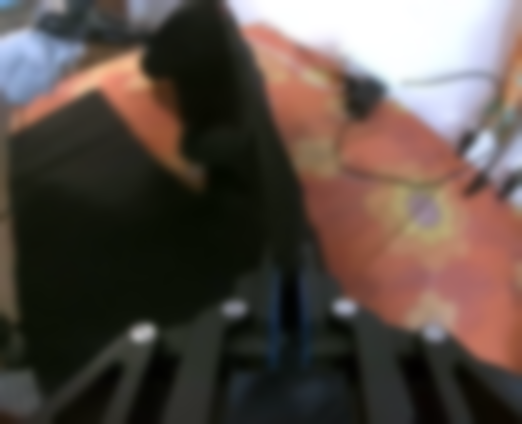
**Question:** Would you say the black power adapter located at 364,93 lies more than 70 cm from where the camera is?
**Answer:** no

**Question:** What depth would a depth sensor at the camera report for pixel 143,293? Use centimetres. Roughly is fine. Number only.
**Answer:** 25

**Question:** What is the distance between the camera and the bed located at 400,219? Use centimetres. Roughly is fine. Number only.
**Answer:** 32

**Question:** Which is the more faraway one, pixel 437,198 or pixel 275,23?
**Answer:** pixel 275,23

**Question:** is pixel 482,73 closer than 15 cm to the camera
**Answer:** no

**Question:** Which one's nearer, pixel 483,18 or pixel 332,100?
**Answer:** pixel 483,18

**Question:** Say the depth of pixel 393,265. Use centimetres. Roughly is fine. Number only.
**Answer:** 29

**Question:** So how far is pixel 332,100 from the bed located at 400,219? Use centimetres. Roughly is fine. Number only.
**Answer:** 24

